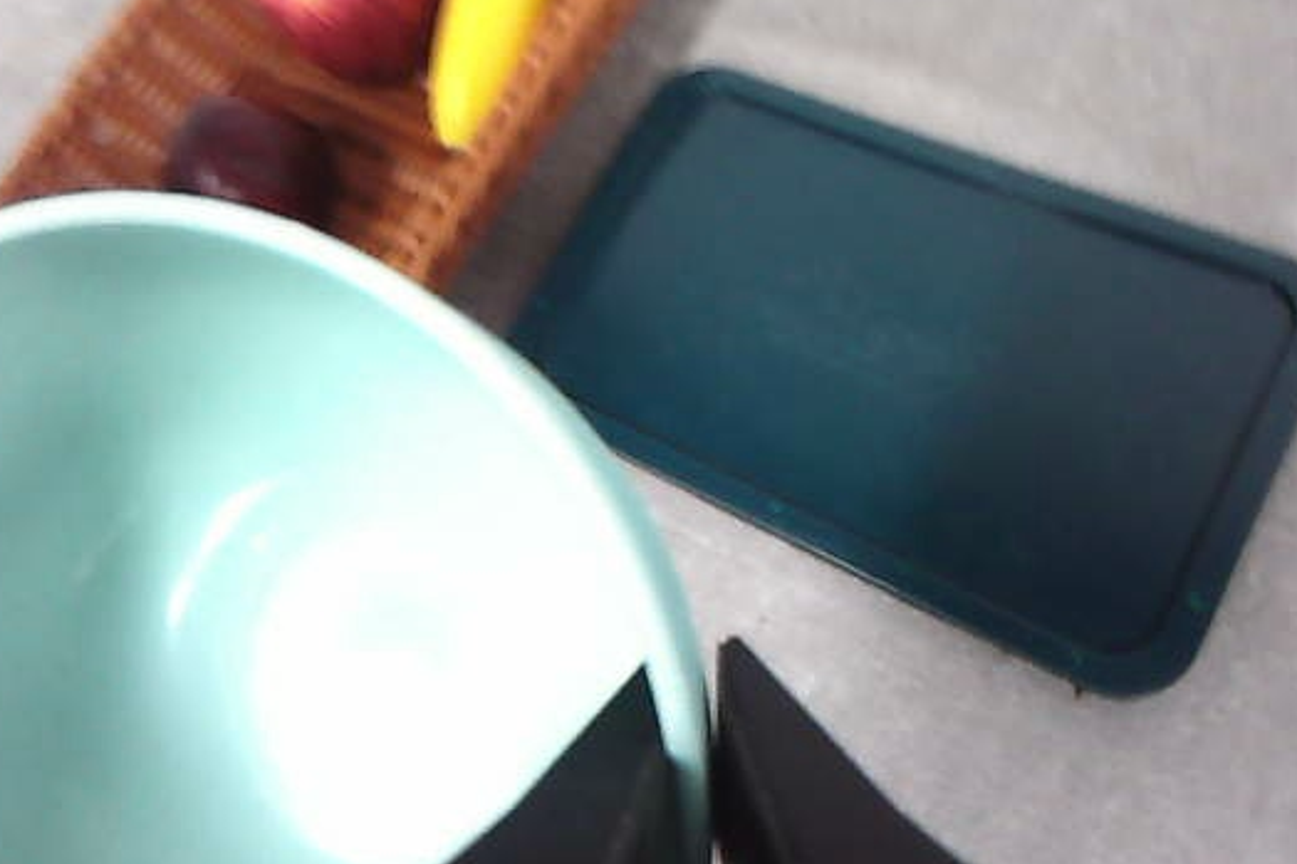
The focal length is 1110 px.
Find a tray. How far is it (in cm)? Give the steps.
Location: (949, 367)
Edges: (597, 183), (1261, 509)
Size in pixels = sqrt((1261 - 597)^2 + (509 - 183)^2) = 740 px
Physical size: about 27.0 cm
Depth = focal length * physical size / size in pixels = 1110 * 27.0 / 740 = 40.5 cm
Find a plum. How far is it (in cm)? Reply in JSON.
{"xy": [251, 154], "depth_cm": 42.2}
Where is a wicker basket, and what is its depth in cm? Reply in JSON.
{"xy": [134, 68], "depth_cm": 46.8}
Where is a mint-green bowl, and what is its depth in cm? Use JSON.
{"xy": [233, 612], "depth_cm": 15.9}
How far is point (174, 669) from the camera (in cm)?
15.7
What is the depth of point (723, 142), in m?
0.451
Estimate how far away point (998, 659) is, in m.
0.361
